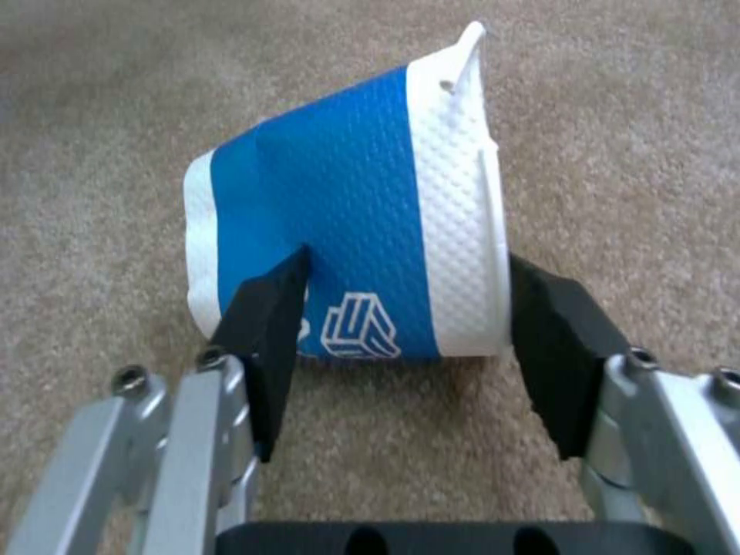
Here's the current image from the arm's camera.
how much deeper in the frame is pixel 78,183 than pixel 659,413 Around 7.8 in
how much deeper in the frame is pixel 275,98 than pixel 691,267 Around 5.3 in
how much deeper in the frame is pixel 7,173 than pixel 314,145 Around 5.3 in
